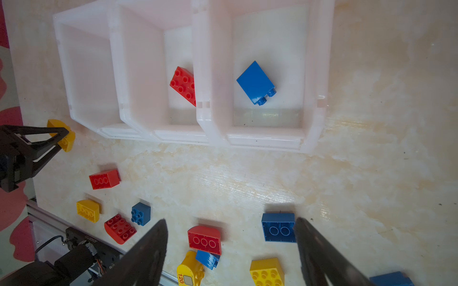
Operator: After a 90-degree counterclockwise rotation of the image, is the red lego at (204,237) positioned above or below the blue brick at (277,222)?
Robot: below
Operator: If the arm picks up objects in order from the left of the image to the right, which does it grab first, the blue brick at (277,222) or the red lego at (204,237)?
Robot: the red lego
